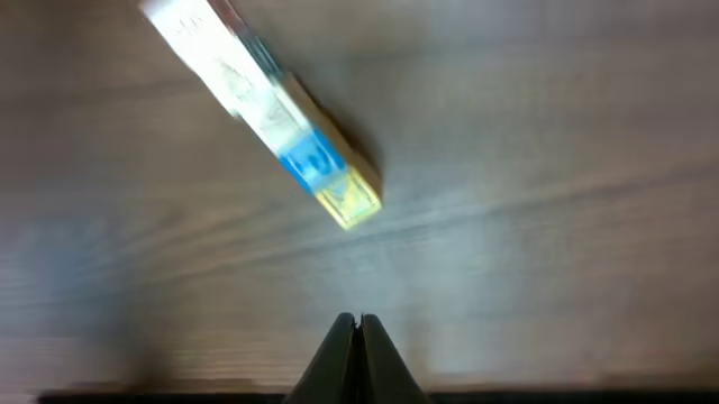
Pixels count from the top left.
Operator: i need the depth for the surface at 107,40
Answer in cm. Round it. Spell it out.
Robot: twenty-one centimetres
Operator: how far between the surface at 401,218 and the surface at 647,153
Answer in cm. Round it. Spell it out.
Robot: fifteen centimetres
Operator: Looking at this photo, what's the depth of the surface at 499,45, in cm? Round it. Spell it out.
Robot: twenty centimetres
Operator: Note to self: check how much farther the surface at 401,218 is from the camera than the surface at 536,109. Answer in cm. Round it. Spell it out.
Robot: four centimetres
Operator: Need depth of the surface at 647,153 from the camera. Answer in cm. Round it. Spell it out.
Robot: twenty-two centimetres
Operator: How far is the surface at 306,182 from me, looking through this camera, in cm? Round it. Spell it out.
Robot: twenty-one centimetres
